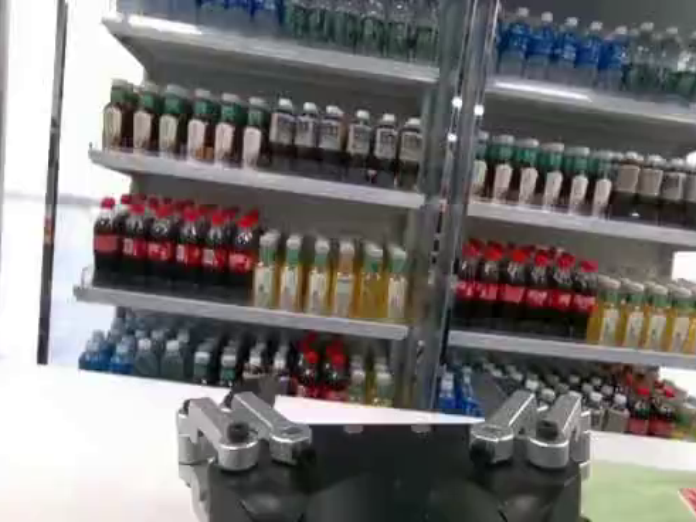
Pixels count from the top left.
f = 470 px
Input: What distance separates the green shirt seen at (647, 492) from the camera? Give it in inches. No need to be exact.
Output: Its depth is about 15 inches.
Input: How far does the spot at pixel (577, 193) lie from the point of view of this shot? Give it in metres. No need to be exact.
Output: It's 1.33 metres away.
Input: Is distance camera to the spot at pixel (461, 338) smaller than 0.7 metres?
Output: No
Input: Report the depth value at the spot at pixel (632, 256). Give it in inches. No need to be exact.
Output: About 66 inches from the camera.
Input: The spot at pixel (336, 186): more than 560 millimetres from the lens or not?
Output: Yes
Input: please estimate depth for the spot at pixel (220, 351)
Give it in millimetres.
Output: I'd say 1376 millimetres.
